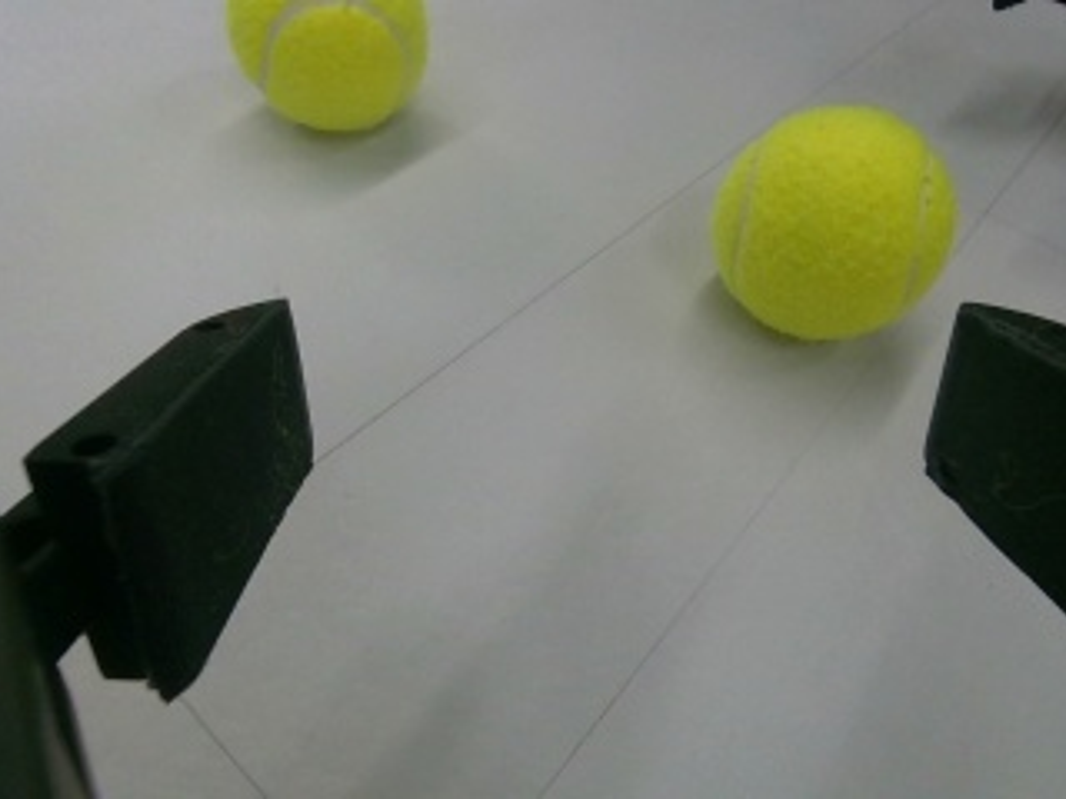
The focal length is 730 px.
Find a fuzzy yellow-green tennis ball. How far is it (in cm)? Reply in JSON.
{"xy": [331, 54], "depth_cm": 22.8}
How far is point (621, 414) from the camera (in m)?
0.203
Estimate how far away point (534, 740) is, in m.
0.147
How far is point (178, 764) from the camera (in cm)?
13.6
